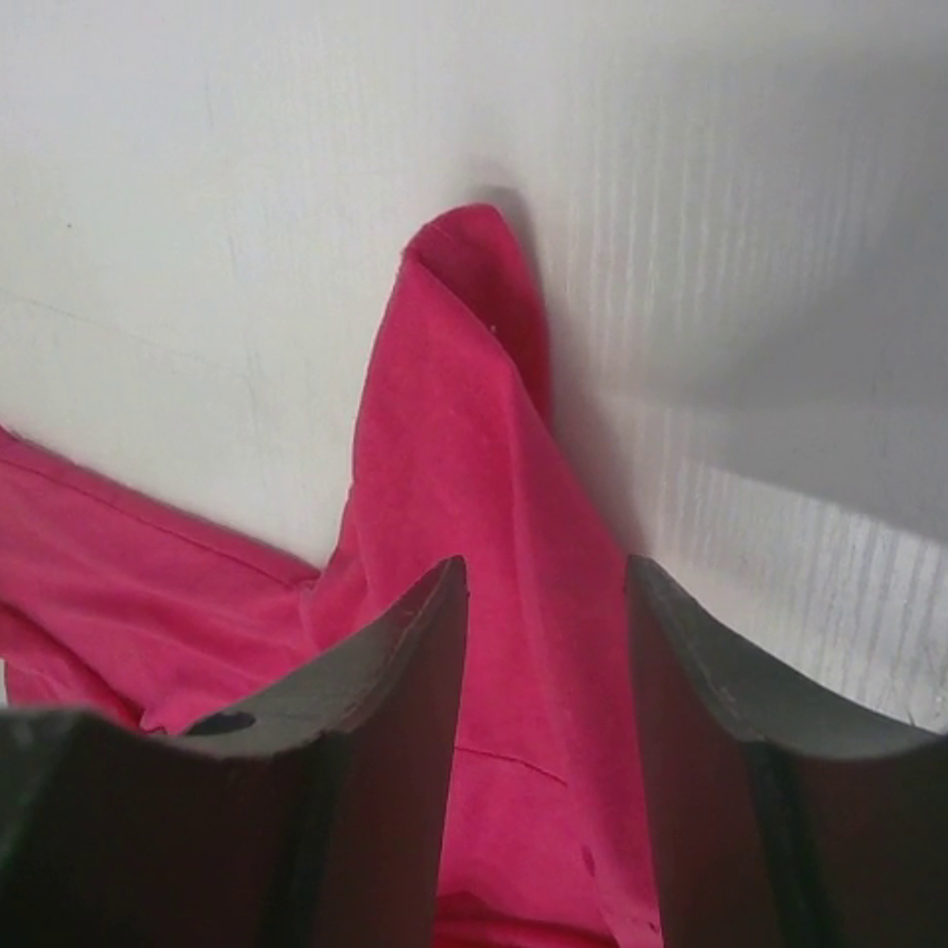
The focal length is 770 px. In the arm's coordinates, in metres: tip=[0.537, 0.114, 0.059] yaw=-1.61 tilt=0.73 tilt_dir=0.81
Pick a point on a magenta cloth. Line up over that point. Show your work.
Magenta cloth: pixel (143, 613)
Spot straight below the gripper: (644, 498)
Error right in the image ≈ -0.270 m
Error up in the image ≈ -0.135 m
Image right, in the arm's axes = (cos(yaw), sin(yaw)) = (cos(-1.61), sin(-1.61)) = (-0.039, -0.999)
Image up, in the arm's axes = (-sin(yaw), cos(yaw)) = (0.999, -0.039)
Move = error right × image right + error up × image up = -0.270 × (-0.039, -0.999) + (-0.135) × (0.999, -0.039) = (-0.124, 0.275) m
New position = tip + move = (0.537, 0.114) + (-0.124, 0.275) = (0.413, 0.389) m
Distance to move = √((-0.124)² + 0.275²) = 0.302 m
Lined up already (within 0.02 m)? 0.302 ≥ 0.02, so no
